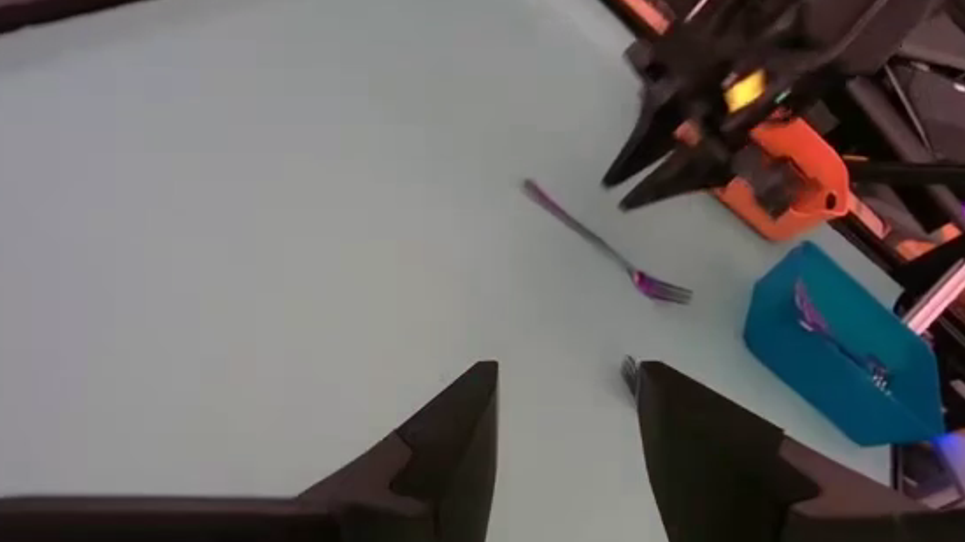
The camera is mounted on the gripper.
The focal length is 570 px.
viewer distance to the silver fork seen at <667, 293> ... 516 millimeters
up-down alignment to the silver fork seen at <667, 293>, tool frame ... Down: 129 millimeters
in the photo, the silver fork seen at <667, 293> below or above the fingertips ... Above
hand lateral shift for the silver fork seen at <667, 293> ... Right: 128 millimeters
